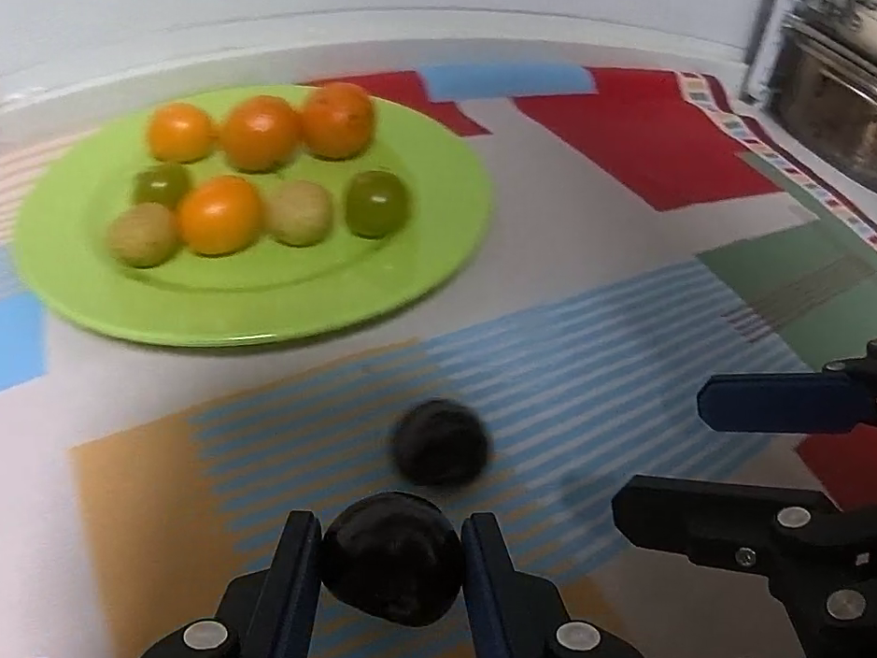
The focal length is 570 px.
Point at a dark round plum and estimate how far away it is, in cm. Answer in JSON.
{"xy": [388, 556], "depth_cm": 10.9}
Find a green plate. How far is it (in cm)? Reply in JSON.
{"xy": [269, 291], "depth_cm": 20.0}
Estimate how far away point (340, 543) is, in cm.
11.2
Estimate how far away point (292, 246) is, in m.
0.228
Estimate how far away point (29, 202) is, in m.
0.219
